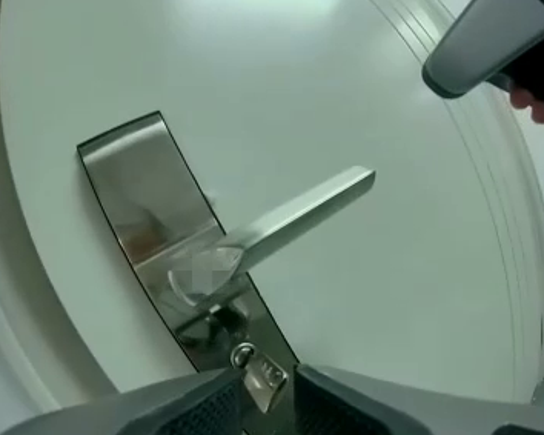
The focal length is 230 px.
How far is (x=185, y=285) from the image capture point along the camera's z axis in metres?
0.101

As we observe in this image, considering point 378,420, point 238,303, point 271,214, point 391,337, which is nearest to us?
point 378,420

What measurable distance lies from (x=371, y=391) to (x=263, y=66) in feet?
0.886

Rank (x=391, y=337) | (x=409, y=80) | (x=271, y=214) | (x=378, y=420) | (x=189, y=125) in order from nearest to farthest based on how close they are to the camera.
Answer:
1. (x=378, y=420)
2. (x=271, y=214)
3. (x=189, y=125)
4. (x=391, y=337)
5. (x=409, y=80)

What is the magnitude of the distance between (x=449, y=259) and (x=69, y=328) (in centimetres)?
43.1

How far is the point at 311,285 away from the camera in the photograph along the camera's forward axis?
7.41 inches

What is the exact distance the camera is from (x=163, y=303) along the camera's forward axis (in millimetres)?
135

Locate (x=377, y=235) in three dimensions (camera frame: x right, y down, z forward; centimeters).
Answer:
(10.8, 1.7, 22.7)

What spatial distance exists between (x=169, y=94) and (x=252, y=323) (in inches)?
7.76

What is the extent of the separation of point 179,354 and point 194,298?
70 millimetres

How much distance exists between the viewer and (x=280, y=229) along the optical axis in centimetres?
11.4

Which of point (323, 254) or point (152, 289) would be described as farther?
point (323, 254)

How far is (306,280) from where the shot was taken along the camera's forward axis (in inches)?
7.38

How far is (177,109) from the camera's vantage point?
0.589 feet

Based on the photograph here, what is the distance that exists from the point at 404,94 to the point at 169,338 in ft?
1.387

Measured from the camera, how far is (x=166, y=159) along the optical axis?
6.33 inches

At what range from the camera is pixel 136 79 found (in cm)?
17.3

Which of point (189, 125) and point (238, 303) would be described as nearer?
point (238, 303)

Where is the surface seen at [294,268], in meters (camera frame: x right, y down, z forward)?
(0.018, 0.041, 0.186)

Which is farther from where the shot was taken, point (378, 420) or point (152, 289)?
point (152, 289)

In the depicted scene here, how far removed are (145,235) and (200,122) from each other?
10.3cm

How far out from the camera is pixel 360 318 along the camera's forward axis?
20.0 centimetres

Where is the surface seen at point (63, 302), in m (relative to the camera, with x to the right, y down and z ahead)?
(-0.143, 0.053, 0.119)
